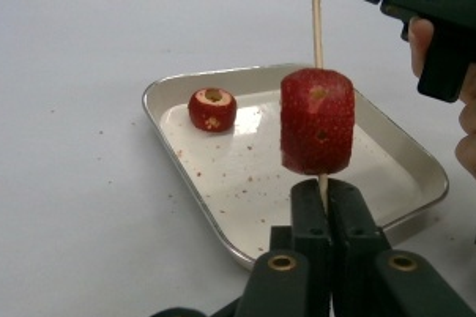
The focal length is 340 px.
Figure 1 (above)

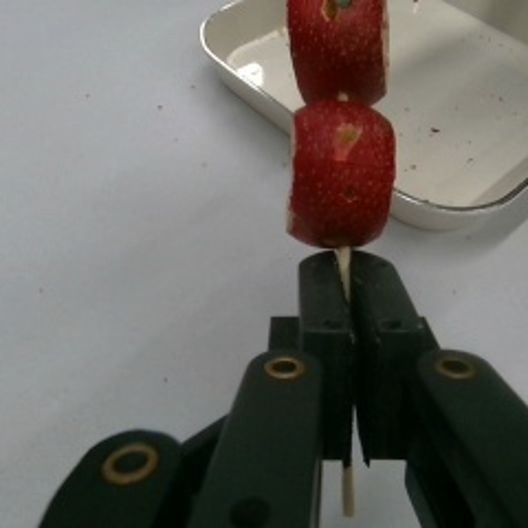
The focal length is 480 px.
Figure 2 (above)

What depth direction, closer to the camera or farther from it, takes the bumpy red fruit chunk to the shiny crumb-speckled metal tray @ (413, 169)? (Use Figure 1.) farther
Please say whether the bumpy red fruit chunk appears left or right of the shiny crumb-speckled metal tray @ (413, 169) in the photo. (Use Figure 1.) left
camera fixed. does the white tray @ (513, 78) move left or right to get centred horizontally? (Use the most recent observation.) left
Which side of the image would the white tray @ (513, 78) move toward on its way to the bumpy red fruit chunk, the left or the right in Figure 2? left
